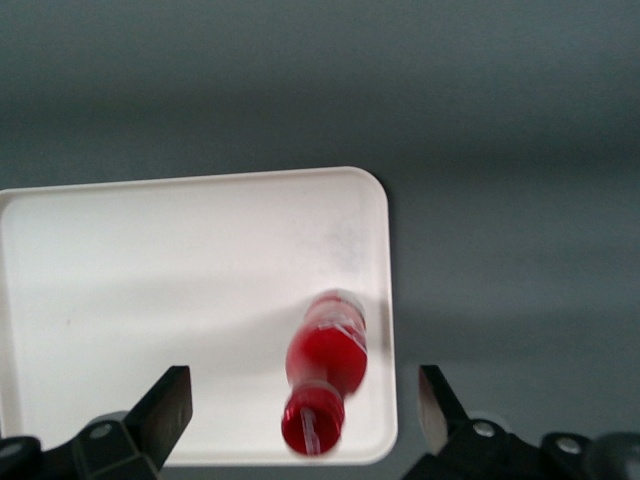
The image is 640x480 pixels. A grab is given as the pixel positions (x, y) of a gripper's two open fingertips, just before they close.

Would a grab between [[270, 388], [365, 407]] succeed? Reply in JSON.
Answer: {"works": true}

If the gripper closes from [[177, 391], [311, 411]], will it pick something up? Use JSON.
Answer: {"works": false, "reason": "finger_hits_object"}

